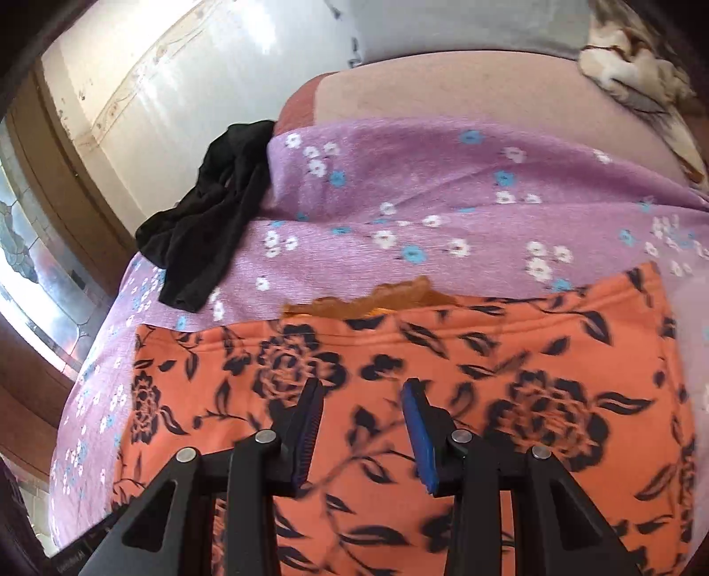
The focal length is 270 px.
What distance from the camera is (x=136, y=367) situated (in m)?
0.207

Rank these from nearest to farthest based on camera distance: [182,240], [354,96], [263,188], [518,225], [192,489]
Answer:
[192,489]
[518,225]
[354,96]
[182,240]
[263,188]

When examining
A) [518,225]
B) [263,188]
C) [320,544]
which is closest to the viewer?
[320,544]

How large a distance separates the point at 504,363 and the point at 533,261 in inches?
4.68

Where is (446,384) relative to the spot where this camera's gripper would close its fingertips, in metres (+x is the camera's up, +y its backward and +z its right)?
(-0.008, -0.024, 0.051)

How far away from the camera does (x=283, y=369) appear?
7.42 inches

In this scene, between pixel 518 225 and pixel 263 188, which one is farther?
pixel 263 188

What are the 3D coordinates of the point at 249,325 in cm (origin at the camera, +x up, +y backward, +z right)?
(-1.2, -21.3, -9.1)

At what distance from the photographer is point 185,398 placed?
0.189 meters

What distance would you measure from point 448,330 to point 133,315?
0.520 m

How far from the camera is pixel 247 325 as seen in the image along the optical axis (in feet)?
0.701

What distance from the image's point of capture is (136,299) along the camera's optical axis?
1.343 feet

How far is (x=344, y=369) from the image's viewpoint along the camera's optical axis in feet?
0.583

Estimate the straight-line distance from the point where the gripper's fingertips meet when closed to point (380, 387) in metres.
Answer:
0.039

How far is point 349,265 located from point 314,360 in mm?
117

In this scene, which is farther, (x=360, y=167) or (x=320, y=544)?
(x=360, y=167)

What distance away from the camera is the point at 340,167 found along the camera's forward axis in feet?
0.999

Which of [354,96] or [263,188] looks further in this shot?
[263,188]

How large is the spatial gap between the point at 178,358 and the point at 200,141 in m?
1.381

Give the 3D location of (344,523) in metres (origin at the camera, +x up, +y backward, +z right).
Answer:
(-0.110, -0.110, -0.007)

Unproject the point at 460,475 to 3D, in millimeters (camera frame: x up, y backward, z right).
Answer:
(-44, -60, 27)

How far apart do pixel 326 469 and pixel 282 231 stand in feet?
0.921

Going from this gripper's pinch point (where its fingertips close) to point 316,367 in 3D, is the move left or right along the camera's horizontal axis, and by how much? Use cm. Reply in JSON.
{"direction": "left", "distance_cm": 3.0}

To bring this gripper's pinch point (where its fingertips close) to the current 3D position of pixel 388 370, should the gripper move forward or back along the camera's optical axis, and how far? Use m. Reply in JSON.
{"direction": "forward", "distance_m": 0.041}

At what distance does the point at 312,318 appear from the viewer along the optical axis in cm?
19.9

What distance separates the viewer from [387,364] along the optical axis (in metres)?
0.173

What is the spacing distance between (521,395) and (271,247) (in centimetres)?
31.3
